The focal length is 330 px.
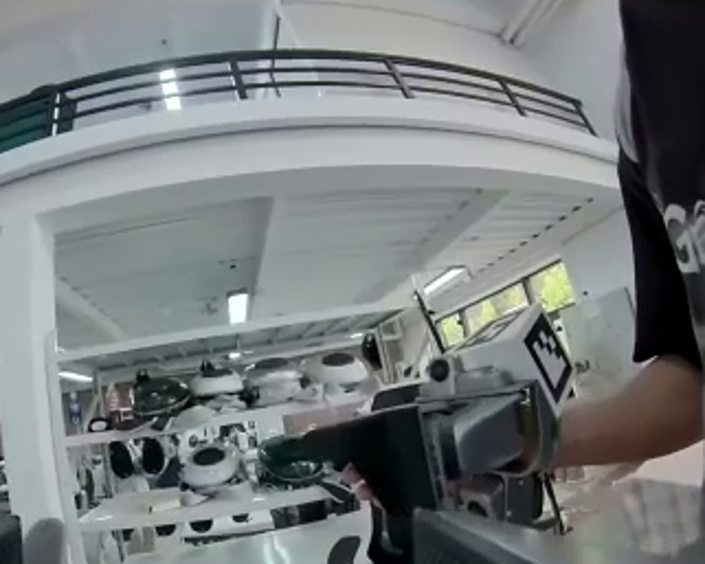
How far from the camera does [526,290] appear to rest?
5.396 metres

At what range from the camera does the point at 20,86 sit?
305.8 centimetres

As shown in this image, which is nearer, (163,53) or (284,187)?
(284,187)

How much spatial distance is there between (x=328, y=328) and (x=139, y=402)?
1.369 m

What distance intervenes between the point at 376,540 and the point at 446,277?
12.178 feet

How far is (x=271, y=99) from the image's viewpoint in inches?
72.06

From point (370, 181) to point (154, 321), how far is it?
10.745 ft

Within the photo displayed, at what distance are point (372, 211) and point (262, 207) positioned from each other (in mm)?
1010

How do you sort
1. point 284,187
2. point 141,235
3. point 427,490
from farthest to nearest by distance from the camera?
point 141,235 → point 284,187 → point 427,490

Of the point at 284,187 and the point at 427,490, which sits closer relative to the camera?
the point at 427,490

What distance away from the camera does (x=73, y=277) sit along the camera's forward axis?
2.245m

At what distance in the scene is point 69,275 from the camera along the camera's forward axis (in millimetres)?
2187

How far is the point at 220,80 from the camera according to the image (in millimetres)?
2191

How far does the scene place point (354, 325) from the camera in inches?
93.77

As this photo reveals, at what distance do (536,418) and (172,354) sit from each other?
2037mm

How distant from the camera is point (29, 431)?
0.869m

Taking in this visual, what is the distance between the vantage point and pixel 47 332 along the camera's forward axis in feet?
3.789

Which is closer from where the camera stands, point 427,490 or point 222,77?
point 427,490

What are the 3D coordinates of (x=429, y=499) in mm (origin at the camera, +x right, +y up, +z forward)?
(69, -158, 228)

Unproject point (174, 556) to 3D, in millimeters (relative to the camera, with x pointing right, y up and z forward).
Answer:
(-928, -1602, 1312)

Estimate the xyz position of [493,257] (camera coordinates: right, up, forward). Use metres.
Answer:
(2.054, 0.386, 5.132)

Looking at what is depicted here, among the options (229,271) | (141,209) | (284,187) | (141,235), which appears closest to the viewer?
(141,209)

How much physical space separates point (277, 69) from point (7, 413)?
9.276 ft
